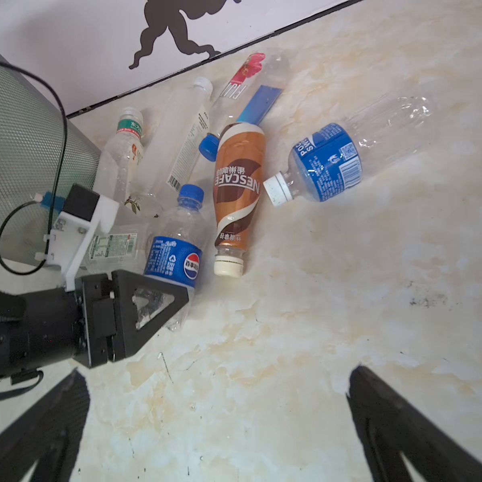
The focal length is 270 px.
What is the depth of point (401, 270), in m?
0.245
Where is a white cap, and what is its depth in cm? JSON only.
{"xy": [229, 266], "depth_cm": 28.6}
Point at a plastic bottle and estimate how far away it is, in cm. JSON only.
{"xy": [345, 153], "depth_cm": 24.7}
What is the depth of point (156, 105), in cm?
51.7
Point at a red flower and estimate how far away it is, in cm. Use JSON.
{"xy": [251, 67], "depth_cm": 35.6}
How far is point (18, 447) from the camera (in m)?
0.064
